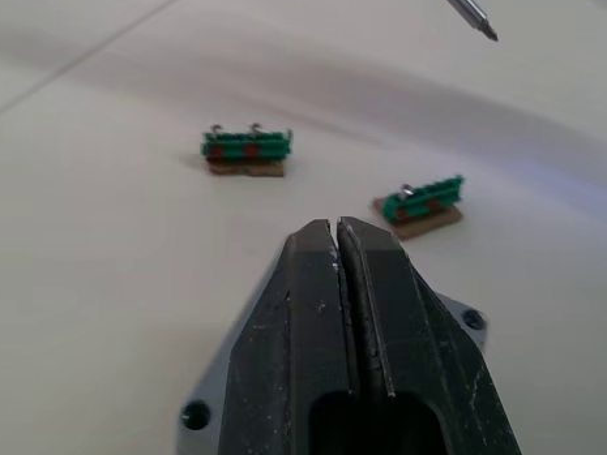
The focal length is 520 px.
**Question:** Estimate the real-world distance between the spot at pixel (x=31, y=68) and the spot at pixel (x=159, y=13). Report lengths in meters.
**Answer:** 0.117

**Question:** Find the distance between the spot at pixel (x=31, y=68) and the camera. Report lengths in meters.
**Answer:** 0.314

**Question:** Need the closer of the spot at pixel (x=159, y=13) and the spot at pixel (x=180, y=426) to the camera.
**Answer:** spot at pixel (x=180, y=426)

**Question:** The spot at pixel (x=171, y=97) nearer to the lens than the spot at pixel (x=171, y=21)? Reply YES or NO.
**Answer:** YES

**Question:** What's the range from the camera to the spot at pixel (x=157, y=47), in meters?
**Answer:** 0.353

